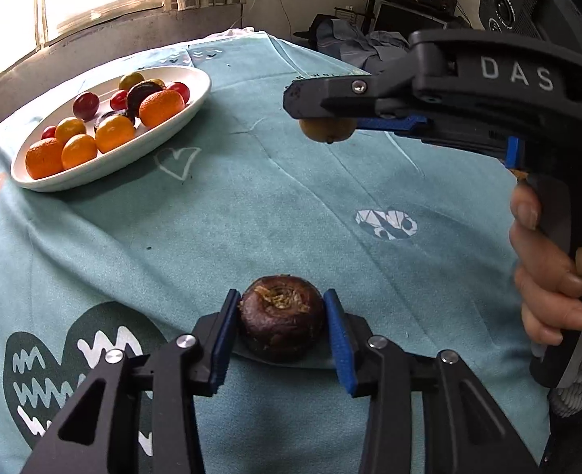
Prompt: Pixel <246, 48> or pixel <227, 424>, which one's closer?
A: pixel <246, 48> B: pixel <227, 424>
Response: B

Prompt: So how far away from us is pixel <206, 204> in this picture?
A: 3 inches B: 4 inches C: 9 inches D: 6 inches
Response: D

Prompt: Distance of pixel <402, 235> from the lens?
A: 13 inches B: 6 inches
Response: B

